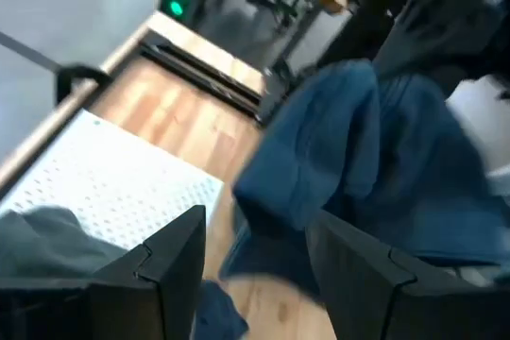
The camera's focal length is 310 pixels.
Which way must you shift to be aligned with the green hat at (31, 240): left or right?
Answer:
left
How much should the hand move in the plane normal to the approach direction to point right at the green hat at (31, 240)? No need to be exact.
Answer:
left 8 inches / down 4 inches
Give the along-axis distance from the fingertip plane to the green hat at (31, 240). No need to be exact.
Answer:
around 6 inches
